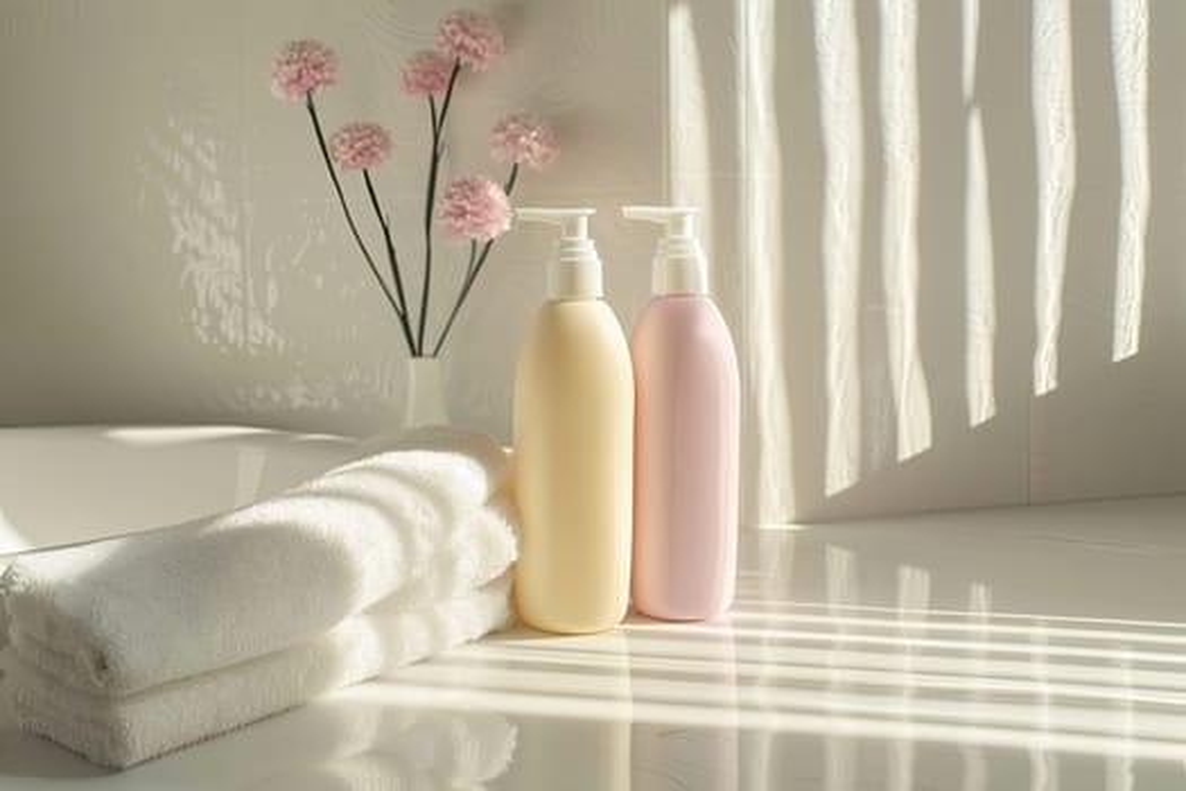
What's the span of the pink pump bottle at (685, 437) along its longest direction? Roughly is fine. Answer: ~20 cm
how long the pastel yellow plastic bottle at (572, 448) is? Roughly is fine. Answer: ~20 cm
The pink pump bottle at (685, 437) width? Roughly is fine. Answer: ~5 cm
How wide should I open the fingers to get around the pastel yellow plastic bottle at (572, 448)? Roughly is fine. Answer: ~5 cm
The pump nozzle at (570, 251) length? Roughly is fine. Answer: ~4 cm
What depth does the camera see the pink pump bottle at (685, 437) at? Roughly is fine. Answer: ~99 cm
